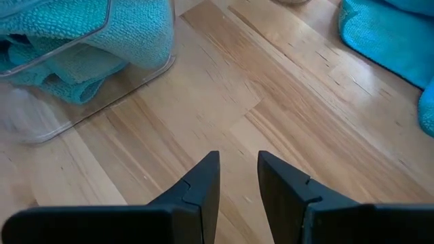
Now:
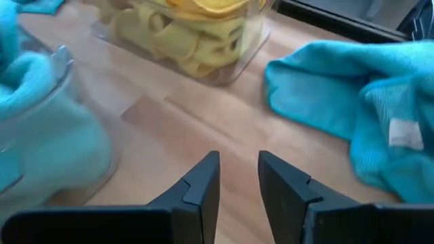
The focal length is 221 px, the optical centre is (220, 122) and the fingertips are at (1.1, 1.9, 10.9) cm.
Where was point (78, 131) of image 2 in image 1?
[147, 1]
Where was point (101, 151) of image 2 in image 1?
[164, 35]
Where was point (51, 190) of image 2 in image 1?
[121, 59]
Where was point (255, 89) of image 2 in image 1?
[327, 15]
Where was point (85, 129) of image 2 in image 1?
[155, 3]
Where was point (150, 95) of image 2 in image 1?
[214, 2]
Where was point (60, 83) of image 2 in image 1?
out of view
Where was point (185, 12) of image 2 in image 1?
out of view
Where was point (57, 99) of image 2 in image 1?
out of view
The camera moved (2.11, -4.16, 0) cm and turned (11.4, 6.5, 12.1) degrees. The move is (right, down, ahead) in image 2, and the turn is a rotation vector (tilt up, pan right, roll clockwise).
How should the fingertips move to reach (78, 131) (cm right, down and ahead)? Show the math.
In image 1: (147, 1)
Lens distortion: small
With the camera's turn undone = (147, 1) rotated by (-11.4, -6.5, -12.1) degrees = (106, 68)
Shift in y = 68 − 131 = -63 px
Pixels from centre = 68 − 122 = -54 px
Depth = (focal length × move down − pixels from centre × move ahead) ÷ shift = (221 × (-4.16) − (-54) × 0) ÷ (-63) = (-919.36 − 0) ÷ (-63) = -919.36 ÷ (-63) = 14.6 cm
Right of the camera = (x − centre x) × depth ÷ focal length = (78 − 220) × 14.6 ÷ 221 = -9.4 cm
Down from the camera = (y − centre y) × depth ÷ focal length = (131 − 122) × 14.6 ÷ 221 = 0.6 cm
From the fingertips = (right, down, depth) − fingertips = (-9.4, 0.6, 14.6) − (1.1, 1.9, 10.9) = (-10.5, -1.3, 3.7) cm
Between the fingers? no
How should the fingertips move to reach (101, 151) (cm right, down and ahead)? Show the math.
In image 1: (164, 35)
Lens distortion: small
With the camera's turn undone = (164, 35) rotated by (-11.4, -6.5, -12.1) degrees = (128, 96)
Shift in y = 96 − 151 = -55 px
Pixels from centre = 96 − 122 = -26 px
Depth = (focal length × move down − pixels from centre × move ahead) ÷ shift = (221 × (-4.16) − (-26) × 0) ÷ (-55) = (-919.36 − 0) ÷ (-55) = -919.36 ÷ (-55) = 16.7 cm
Right of the camera = (x − centre x) × depth ÷ focal length = (101 − 220) × 16.7 ÷ 221 = -9.0 cm
Down from the camera = (y − centre y) × depth ÷ focal length = (151 − 122) × 16.7 ÷ 221 = 2.2 cm
From the fingertips = (right, down, depth) − fingertips = (-9.0, 2.2, 16.7) − (1.1, 1.9, 10.9) = (-10.1, 0.3, 5.8) cm
Between the fingers? no
